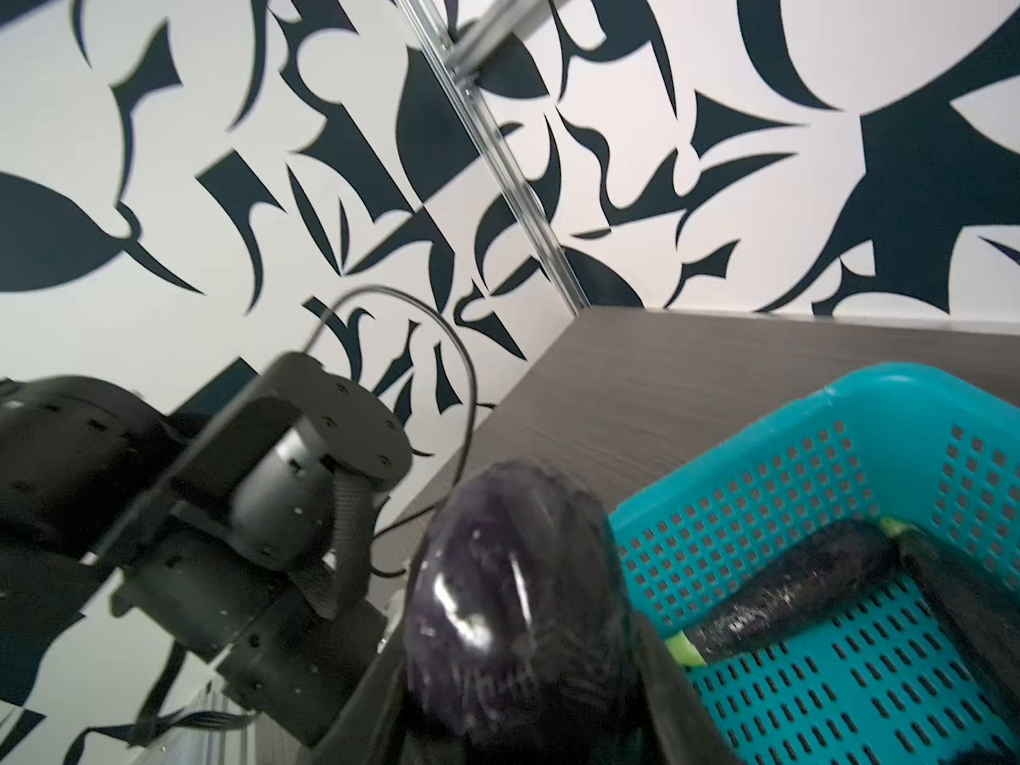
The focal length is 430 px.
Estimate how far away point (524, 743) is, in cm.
6.2
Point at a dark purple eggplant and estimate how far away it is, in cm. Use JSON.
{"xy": [517, 617], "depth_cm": 6.3}
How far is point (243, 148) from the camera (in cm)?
53.1
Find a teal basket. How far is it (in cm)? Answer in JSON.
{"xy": [904, 444], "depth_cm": 26.4}
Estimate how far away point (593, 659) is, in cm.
6.5
